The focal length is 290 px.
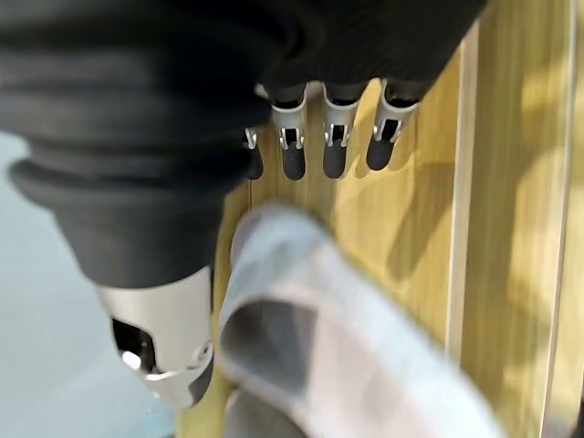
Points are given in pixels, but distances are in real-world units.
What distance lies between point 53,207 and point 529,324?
215 mm

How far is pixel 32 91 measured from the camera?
0.043 metres

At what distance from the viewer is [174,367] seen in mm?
74

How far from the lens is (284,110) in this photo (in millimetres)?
127

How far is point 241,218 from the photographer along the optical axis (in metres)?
0.254

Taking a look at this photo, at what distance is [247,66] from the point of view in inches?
2.03

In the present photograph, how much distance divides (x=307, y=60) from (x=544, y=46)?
0.466 feet

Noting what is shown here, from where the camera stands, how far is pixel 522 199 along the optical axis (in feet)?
0.479

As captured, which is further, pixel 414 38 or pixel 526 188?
pixel 526 188

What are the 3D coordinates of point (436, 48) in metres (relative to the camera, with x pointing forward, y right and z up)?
(0.069, 0.038, 0.044)

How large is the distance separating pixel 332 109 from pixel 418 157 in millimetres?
74

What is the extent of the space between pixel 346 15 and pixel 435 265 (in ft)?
0.512

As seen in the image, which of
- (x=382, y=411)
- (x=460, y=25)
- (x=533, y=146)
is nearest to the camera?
(x=460, y=25)

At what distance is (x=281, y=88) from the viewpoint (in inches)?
3.91

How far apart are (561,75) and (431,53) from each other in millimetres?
117

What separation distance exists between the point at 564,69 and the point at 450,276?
11.4 centimetres

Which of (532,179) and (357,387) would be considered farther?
(357,387)

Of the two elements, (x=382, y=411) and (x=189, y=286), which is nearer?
(x=189, y=286)

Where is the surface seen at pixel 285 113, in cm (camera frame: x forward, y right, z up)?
(12.9, 0.3, 5.3)

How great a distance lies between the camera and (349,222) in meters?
0.212

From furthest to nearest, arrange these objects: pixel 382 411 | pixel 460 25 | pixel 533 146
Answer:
pixel 382 411 > pixel 533 146 > pixel 460 25

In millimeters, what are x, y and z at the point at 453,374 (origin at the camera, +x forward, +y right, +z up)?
(172, 106, -87)

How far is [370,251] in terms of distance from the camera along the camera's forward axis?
202mm
